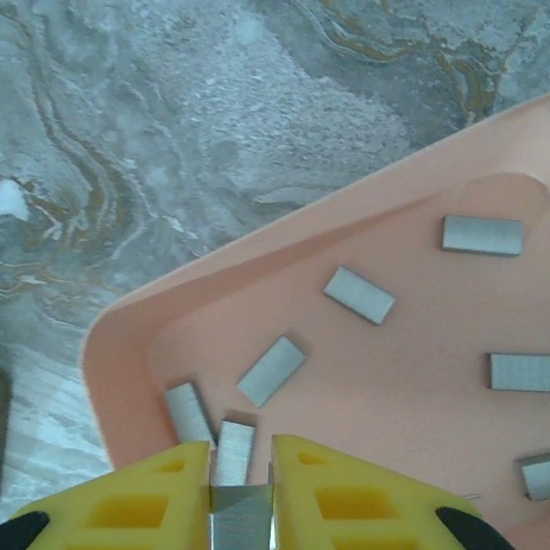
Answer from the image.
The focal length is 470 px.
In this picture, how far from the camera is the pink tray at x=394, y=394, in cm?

around 16.9 cm

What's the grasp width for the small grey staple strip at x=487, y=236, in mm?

around 13 mm

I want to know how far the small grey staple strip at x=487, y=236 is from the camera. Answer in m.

around 0.166 m

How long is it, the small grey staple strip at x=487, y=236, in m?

around 0.028 m

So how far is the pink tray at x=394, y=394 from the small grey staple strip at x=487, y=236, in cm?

around 6.6 cm

